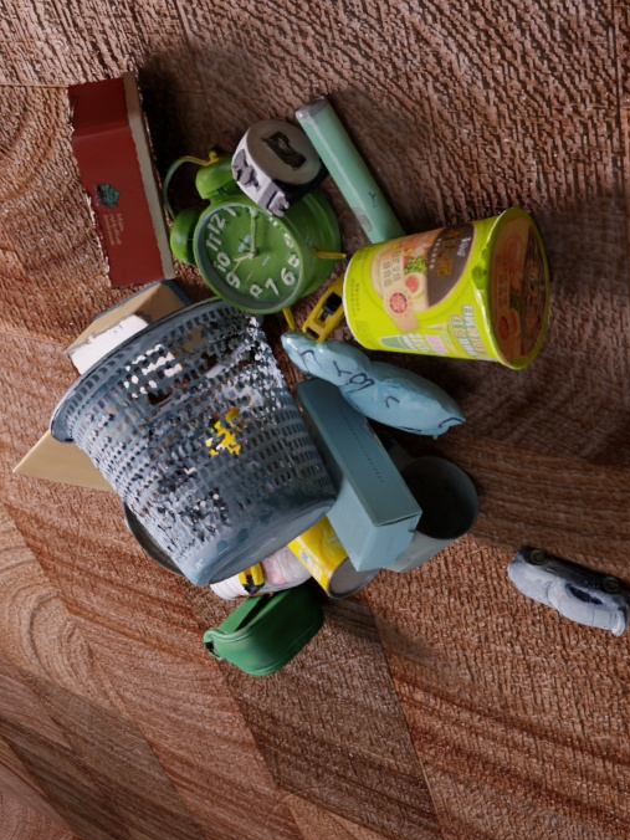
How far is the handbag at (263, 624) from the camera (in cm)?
138.5
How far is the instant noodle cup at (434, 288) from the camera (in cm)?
82.8
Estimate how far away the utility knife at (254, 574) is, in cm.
127.6
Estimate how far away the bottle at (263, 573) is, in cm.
132.9
